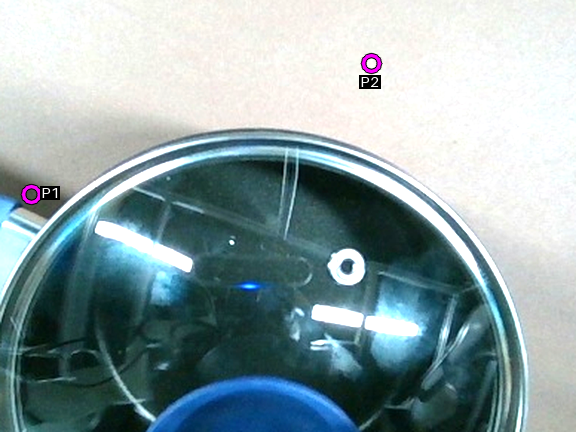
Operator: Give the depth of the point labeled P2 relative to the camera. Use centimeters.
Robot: It's about 24.9 centimeters away.
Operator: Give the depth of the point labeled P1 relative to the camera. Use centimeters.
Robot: Maybe 25.2 centimeters.
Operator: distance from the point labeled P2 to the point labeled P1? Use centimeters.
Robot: Best guess: 15.8 centimeters.
